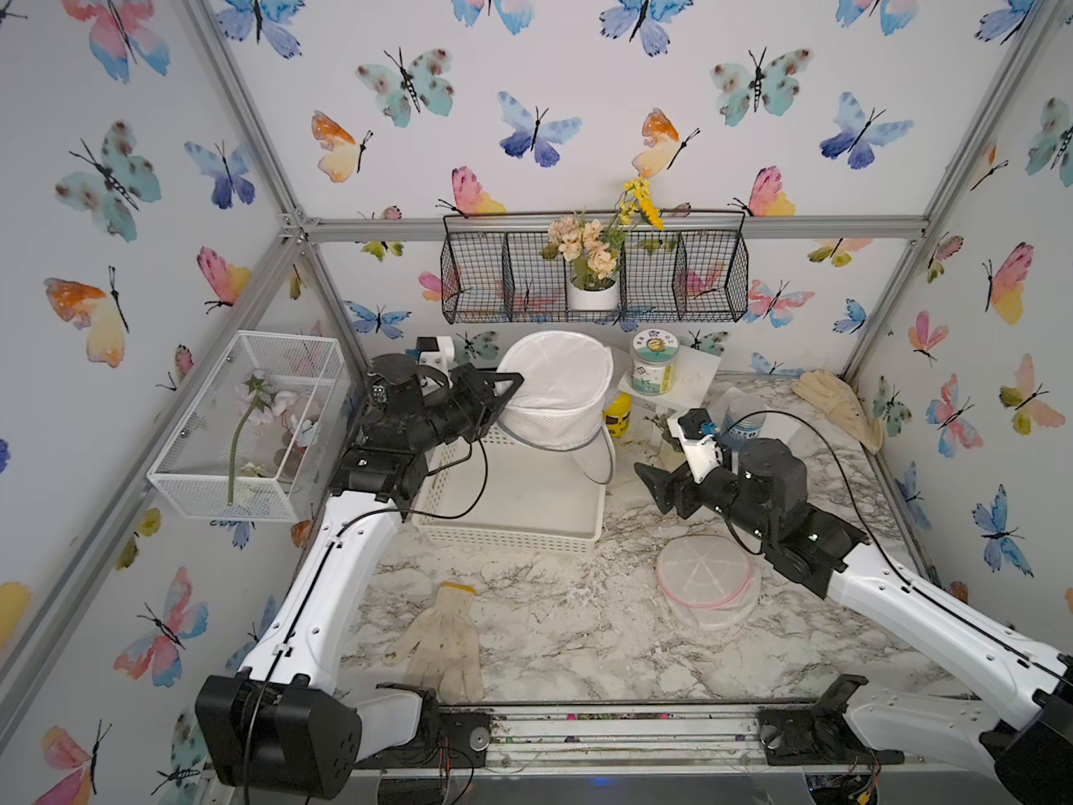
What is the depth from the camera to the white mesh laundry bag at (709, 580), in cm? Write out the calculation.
Edges: (671, 542), (747, 617)
Physical size: about 17.9 cm
Apparent size = sqrt((747 - 671)^2 + (617 - 542)^2) = 107 px
Focal length: about 510 px
Depth = focal length * physical size / apparent size = 510 * 17.9 / 107 = 85.3 cm
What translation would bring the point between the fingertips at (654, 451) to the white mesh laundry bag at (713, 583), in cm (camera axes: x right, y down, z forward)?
11.4, 22.5, 10.6
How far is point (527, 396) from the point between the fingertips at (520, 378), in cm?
3.0
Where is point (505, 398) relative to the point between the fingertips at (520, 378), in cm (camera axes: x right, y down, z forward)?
-1.4, 3.1, -4.6
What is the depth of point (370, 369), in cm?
54.4
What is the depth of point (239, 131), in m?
0.81
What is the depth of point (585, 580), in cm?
91.7
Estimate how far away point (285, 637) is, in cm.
41.2
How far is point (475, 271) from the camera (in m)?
1.00
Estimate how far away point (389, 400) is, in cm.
52.3
